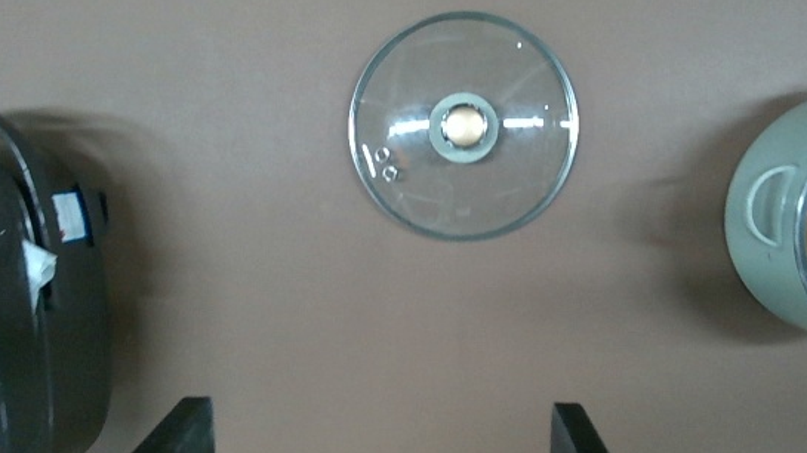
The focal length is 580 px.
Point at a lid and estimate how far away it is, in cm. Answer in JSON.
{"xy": [465, 117], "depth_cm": 58.1}
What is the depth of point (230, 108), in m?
0.614
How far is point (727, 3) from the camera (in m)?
0.593
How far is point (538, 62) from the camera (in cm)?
60.3
